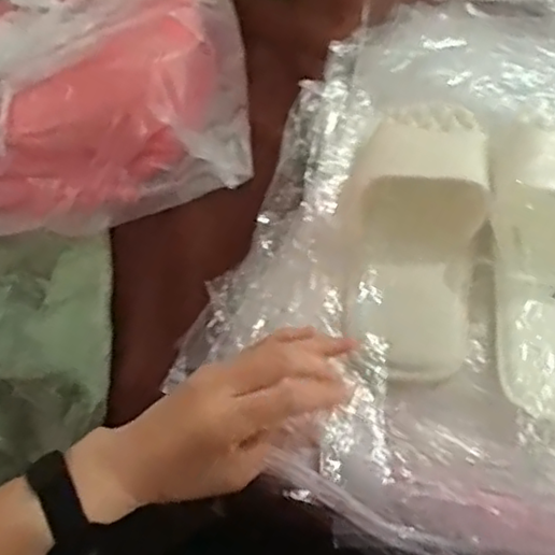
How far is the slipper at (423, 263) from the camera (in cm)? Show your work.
Edge pixels: (413, 111), (413, 382)
Real size across the view ≈ 21.0 cm
Apparent size = 382 - 111 = 271 px
Focal length ≈ 700 px
Distance from the camera = focal length × real size / apparent size = 700 × 21.0 / 271 = 54.2 cm
